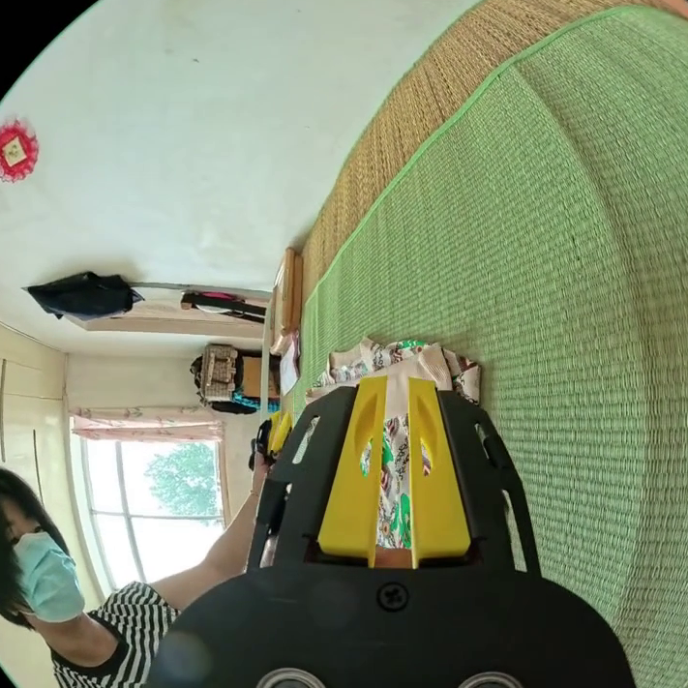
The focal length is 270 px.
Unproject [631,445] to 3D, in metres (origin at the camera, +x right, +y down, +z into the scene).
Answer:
(0.166, 0.053, 0.090)

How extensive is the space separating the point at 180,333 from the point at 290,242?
151.1 centimetres

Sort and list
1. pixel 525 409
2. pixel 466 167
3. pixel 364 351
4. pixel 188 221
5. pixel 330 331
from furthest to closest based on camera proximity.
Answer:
pixel 188 221 > pixel 330 331 > pixel 364 351 > pixel 466 167 > pixel 525 409

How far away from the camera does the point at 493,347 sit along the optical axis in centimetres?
21.0

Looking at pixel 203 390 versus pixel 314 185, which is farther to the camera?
pixel 203 390

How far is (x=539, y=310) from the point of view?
0.171m

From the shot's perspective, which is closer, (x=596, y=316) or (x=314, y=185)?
(x=596, y=316)

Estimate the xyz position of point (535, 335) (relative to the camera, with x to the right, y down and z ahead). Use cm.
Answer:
(14.3, -1.1, 17.2)

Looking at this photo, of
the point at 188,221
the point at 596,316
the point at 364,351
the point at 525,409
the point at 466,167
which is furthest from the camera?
the point at 188,221

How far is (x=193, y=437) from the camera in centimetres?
258.3

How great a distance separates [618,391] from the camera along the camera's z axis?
0.106 m

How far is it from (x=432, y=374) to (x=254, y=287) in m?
1.269

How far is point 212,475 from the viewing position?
2.676 metres

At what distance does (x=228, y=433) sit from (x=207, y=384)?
0.843m

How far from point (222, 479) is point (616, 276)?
336.1 centimetres

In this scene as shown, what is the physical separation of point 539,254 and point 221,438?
312.3cm

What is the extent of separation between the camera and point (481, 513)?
0.055 meters

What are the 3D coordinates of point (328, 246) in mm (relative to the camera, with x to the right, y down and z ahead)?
(-47, -260, 712)

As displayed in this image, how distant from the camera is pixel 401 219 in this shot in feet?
1.243

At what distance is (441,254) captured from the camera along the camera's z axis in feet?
0.947

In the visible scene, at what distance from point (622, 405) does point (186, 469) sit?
11.294 ft

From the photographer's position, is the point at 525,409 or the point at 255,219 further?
the point at 255,219

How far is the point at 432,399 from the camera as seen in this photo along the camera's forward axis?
9.9cm
